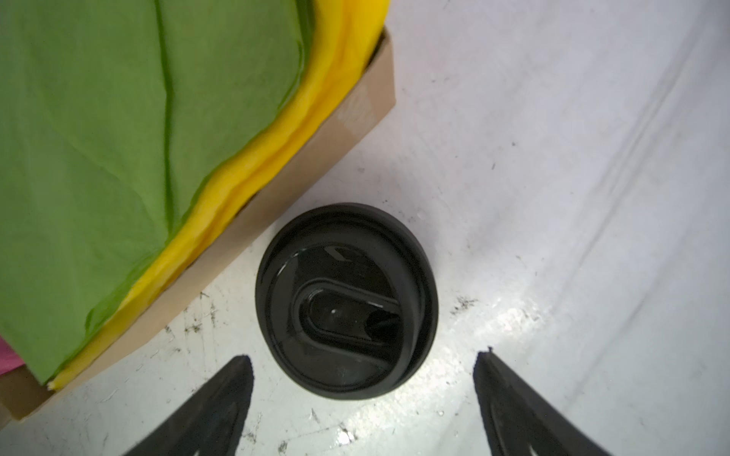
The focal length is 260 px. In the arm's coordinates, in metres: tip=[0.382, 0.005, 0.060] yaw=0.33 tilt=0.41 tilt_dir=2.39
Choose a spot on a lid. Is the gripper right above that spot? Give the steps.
Lid: pixel (347, 300)
Going straight down, the gripper lands at: (365, 340)
Gap right in the image ≈ -0.008 m
Gap up in the image ≈ 0.016 m
Image right, in the arm's axes = (cos(yaw), sin(yaw)) = (cos(0.33), sin(0.33)) = (0.946, 0.324)
Image up, in the arm's axes = (-sin(yaw), cos(yaw)) = (-0.324, 0.946)
Move = gap right * image right + gap up * image up = -0.008 * (0.946, 0.324) + 0.016 * (-0.324, 0.946) = (-0.013, 0.013) m
Goal = tip + move = (0.382, 0.005) + (-0.013, 0.013) = (0.369, 0.018) m
Distance to move = sqrt((-0.013)^2 + 0.013^2) = 0.018 m
Lined up (within 0.02 m)? 0.018 < 0.02, so yes
